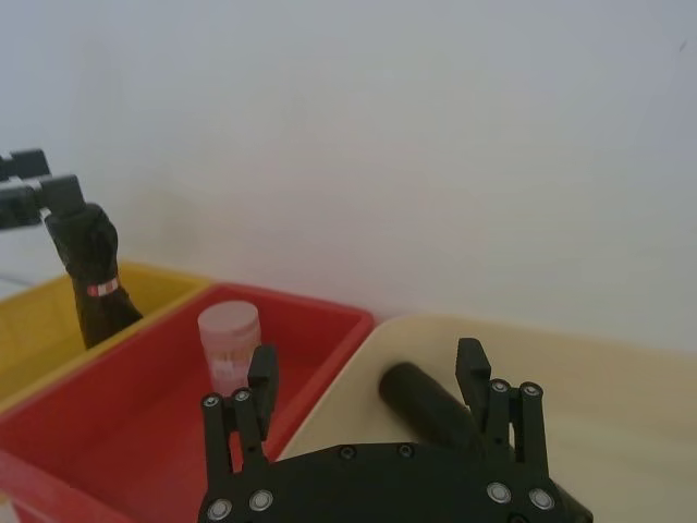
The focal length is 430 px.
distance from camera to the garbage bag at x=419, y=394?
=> Looks like 12.9 inches.
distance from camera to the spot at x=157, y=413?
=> Looks like 14.2 inches.
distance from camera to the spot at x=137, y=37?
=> Looks like 15.4 inches.
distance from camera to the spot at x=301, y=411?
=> Looks like 10.6 inches.
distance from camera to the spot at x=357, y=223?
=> Looks like 14.6 inches.
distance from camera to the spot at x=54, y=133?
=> Looks like 18.9 inches.
